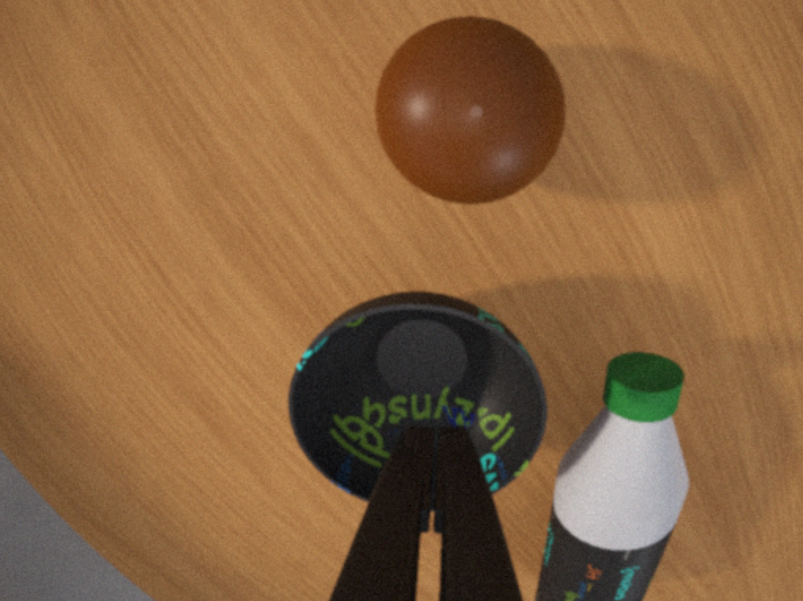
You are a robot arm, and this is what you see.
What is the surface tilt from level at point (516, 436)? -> ~75°.
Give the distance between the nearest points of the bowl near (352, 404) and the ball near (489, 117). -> ~0.03 m.
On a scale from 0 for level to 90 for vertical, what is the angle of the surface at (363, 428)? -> ~55°.
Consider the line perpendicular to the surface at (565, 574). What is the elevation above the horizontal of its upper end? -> ~37°.
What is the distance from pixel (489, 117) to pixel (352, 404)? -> ~0.13 m.
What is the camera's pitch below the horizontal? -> ~67°.
